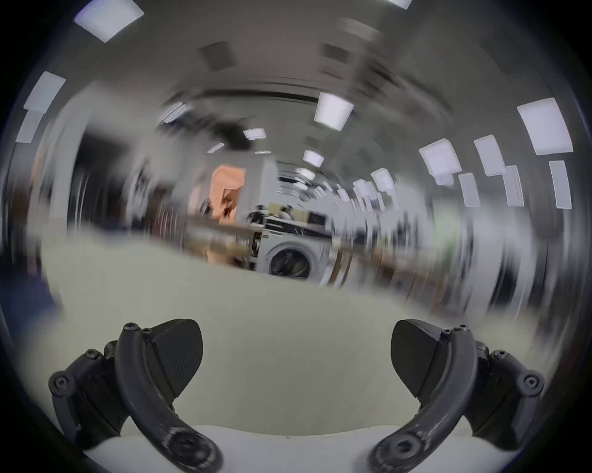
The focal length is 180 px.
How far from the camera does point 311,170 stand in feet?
14.963

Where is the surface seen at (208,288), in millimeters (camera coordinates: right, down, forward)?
(-304, 180, 547)

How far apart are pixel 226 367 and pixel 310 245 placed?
1236 mm

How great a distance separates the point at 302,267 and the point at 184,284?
1.131 meters

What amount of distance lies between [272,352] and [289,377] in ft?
0.267

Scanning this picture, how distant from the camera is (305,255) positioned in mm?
1492

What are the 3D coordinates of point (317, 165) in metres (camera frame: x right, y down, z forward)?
(0.591, -1.961, 4.544)

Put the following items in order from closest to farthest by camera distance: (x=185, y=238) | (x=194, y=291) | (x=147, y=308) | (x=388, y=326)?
(x=147, y=308)
(x=194, y=291)
(x=388, y=326)
(x=185, y=238)

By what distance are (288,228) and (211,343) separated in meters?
1.170

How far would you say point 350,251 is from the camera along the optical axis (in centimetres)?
153.9

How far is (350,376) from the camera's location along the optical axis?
346 millimetres

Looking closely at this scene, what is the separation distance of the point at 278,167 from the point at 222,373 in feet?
15.779

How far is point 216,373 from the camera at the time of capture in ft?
0.818

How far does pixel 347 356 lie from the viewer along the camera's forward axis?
42.4cm

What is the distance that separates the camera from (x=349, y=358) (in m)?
0.418

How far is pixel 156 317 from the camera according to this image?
0.305m

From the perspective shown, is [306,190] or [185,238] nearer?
[185,238]

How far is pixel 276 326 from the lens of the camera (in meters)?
0.481

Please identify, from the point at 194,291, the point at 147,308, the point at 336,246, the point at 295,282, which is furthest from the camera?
the point at 336,246

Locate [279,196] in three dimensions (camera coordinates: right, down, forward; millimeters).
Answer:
(-446, -1080, 4682)

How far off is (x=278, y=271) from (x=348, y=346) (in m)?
1.103

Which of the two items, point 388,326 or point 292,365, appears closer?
point 292,365

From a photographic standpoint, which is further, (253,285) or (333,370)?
(253,285)
